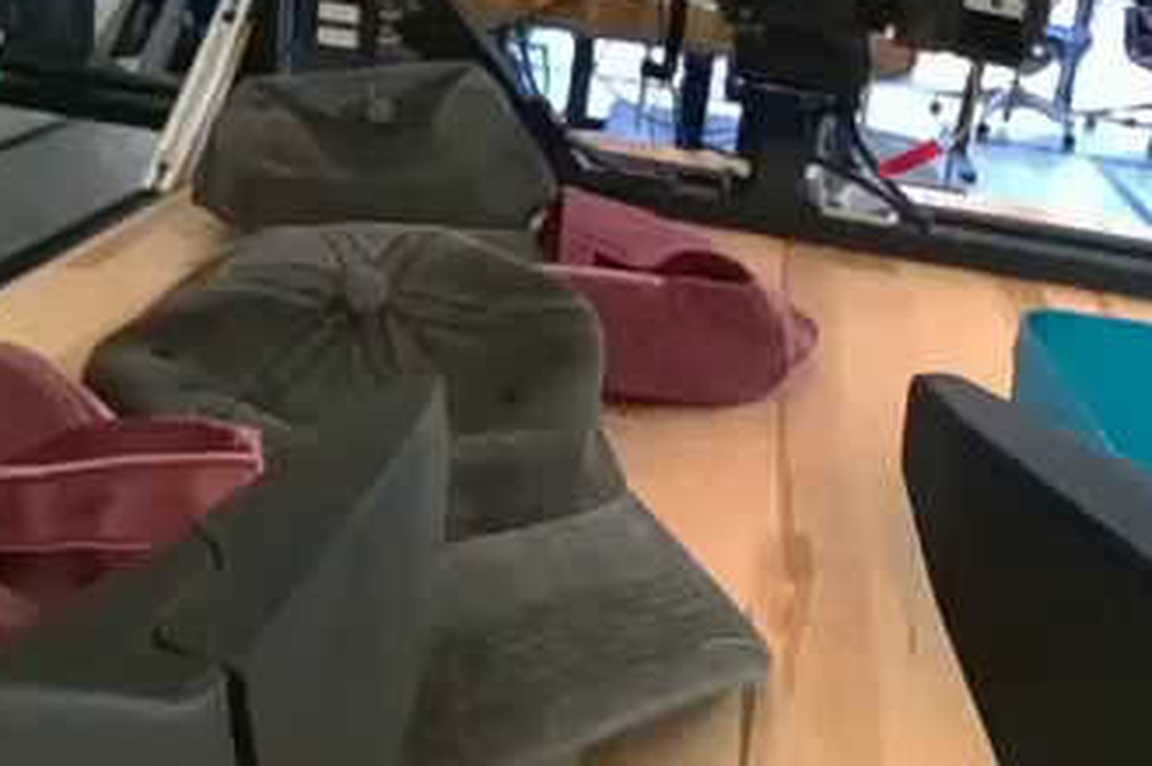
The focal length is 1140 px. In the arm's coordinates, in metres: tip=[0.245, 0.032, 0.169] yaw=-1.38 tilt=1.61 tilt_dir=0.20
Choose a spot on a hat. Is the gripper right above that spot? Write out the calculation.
Hat: pixel (586, 634)
Going straight down, the gripper lands: below the picture
Gap right in the picture ≈ -0.001 m
Gap up in the picture ≈ 0.168 m
Picture right, in the arm's axes = (cos(yaw), sin(yaw)) = (cos(-1.38), sin(-1.38)) = (0.190, -0.982)
Picture up, in the arm's axes = (-sin(yaw), cos(yaw)) = (0.982, 0.190)
Move = gap right × picture right + gap up × picture up = -0.001 × (0.190, -0.982) + 0.168 × (0.982, 0.190) = (0.165, 0.033) m
New position = tip + move = (0.245, 0.032) + (0.165, 0.033) = (0.410, 0.065) m
Length of the move = √(0.165² + 0.033²) = 0.168 m
Lined up (within 0.02 m)? 0.168 ≥ 0.02, so no
